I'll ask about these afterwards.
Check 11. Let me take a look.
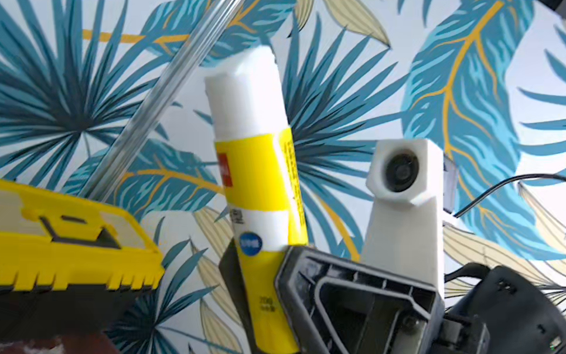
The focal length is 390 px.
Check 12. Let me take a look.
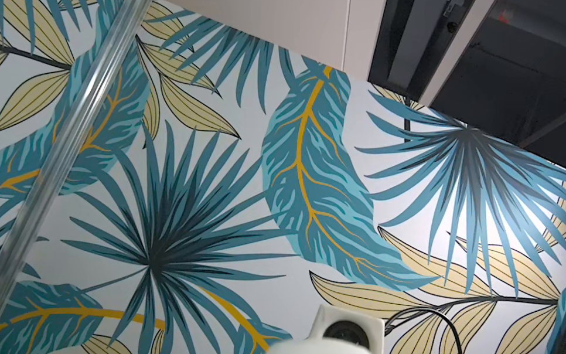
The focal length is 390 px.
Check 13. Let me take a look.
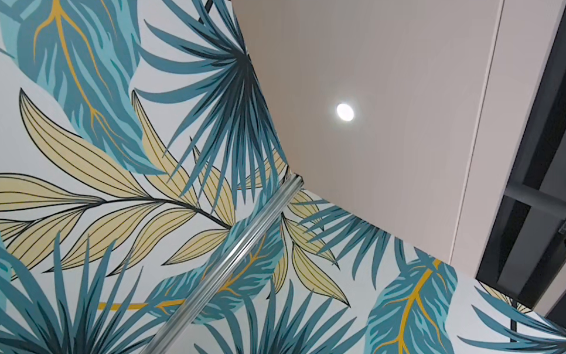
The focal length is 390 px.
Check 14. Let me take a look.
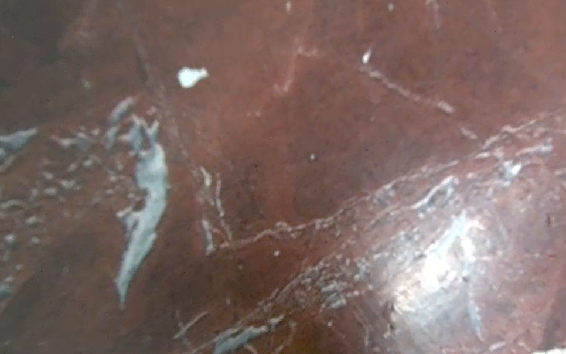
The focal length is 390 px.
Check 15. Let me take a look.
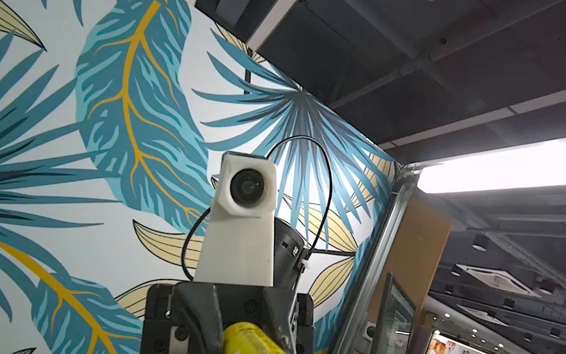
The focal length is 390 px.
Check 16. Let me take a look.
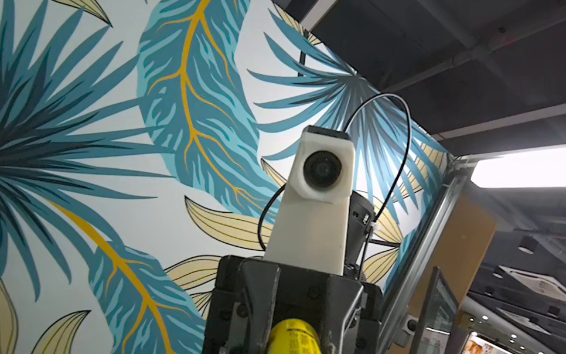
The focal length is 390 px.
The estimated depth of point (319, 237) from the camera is 23 centimetres.
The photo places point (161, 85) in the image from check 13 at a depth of 71 centimetres.
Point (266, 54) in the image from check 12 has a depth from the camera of 84 centimetres.
